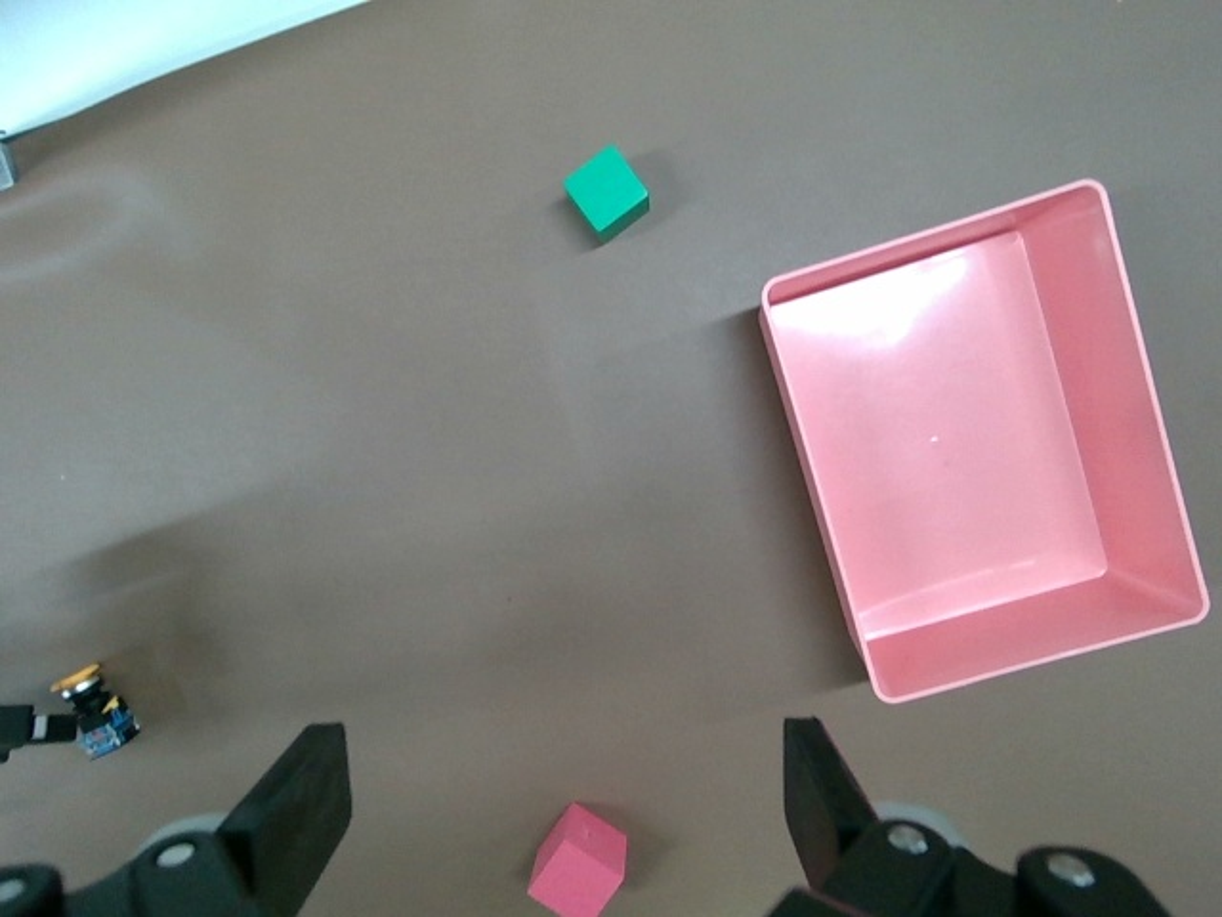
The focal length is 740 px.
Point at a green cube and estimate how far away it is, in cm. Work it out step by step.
Pixel: (604, 190)
Edge pixels: (587, 163), (629, 222)
Span in pixels = sqrt((629 - 587)^2 + (222 - 163)^2) = 72 px
Actual span ≈ 5.5 cm
Distance = focal length * actual span / span in pixels = 740 * 5.5 / 72 = 56.5 cm
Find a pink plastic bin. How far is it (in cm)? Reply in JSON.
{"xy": [961, 363], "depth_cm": 60.4}
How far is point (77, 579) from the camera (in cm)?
67.9
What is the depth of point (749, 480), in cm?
62.8
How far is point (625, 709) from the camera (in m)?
0.655
